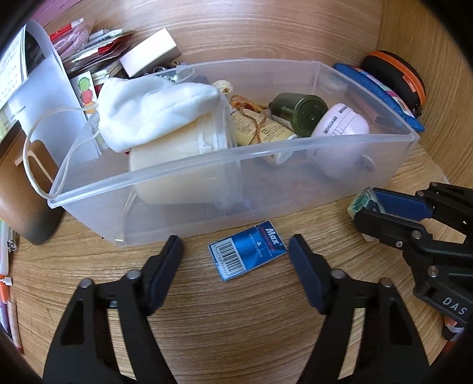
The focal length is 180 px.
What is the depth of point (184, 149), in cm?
9.0
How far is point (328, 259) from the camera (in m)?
0.114
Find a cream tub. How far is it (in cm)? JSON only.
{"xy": [170, 146], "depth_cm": 9.1}
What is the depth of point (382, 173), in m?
0.122
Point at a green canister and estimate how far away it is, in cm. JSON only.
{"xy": [299, 114], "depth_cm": 13.7}
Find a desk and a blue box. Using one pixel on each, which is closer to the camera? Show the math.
Desk: at (236, 325), depth ≈ 9.0 cm
Blue box: at (247, 252), depth ≈ 11.2 cm
Compare the depths: 9.0 < 11.2
Closer to the camera: desk
